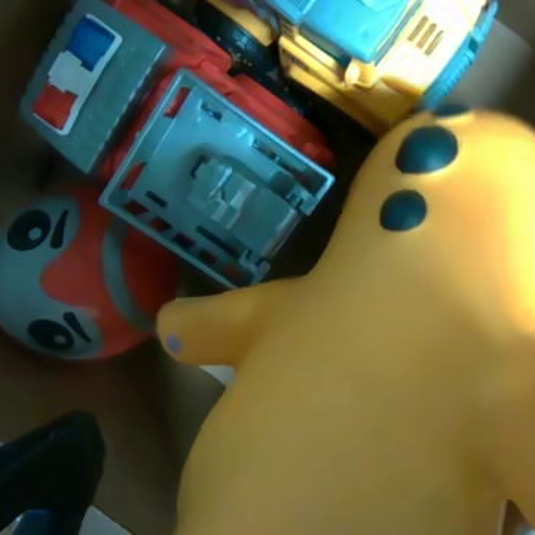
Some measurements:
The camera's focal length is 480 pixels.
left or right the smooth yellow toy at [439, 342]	right
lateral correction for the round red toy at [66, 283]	left
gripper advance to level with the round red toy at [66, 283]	5 cm
